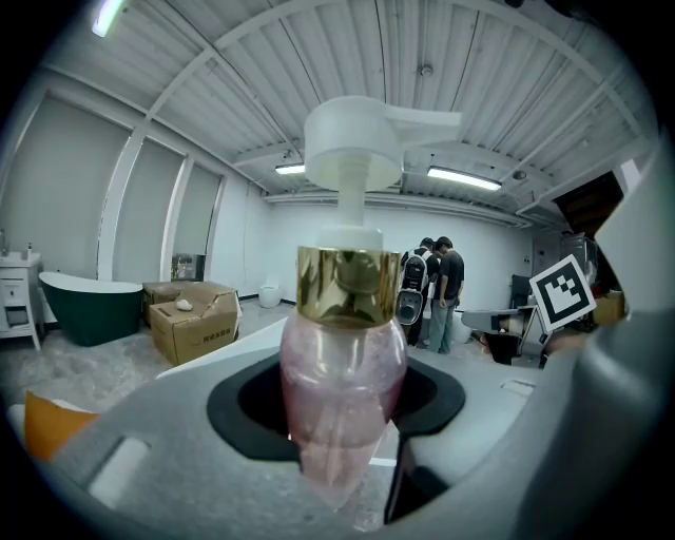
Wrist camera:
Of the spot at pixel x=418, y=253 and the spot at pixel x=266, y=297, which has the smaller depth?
spot at pixel x=418, y=253
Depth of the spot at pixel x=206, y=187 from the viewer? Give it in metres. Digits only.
2.28
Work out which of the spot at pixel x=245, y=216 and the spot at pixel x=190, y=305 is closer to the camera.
spot at pixel x=190, y=305
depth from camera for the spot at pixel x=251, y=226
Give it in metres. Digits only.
3.43
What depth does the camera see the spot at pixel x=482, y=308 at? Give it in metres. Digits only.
2.78
